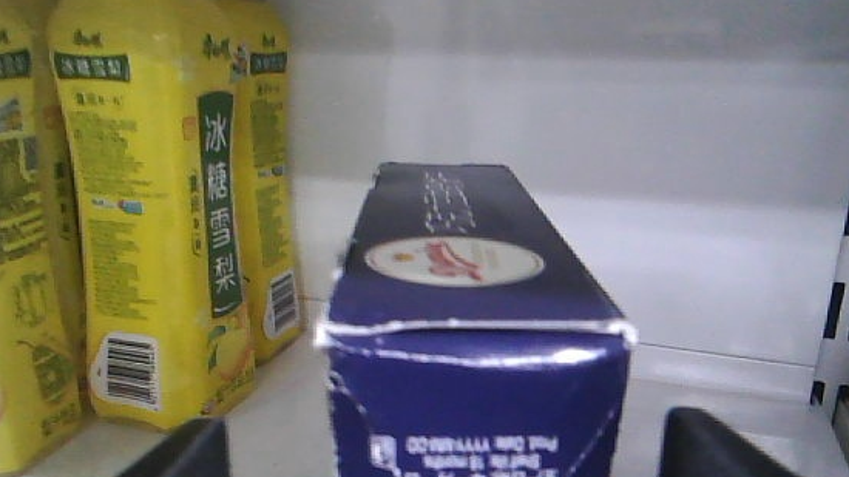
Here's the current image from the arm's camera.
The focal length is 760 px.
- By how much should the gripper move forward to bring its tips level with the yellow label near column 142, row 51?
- 18.2 centimeters.
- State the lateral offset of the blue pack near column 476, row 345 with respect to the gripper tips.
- 0.4 centimeters to the right.
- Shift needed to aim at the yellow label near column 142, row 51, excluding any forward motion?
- 10.4 centimeters to the left / 5.0 centimeters up.
